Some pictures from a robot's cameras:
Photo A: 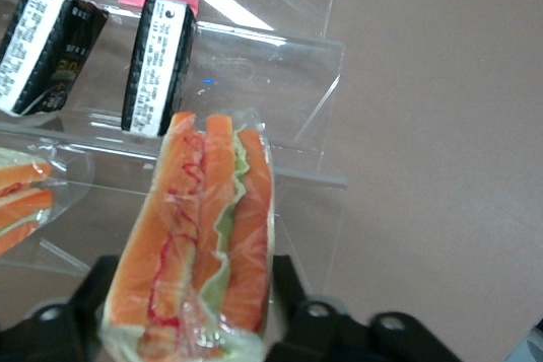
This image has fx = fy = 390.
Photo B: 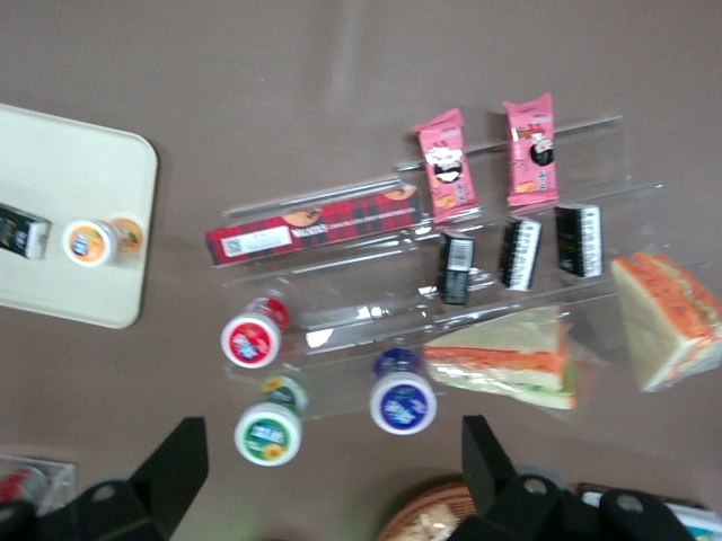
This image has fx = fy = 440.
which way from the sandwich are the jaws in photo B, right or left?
Left
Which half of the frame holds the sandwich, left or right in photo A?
Left
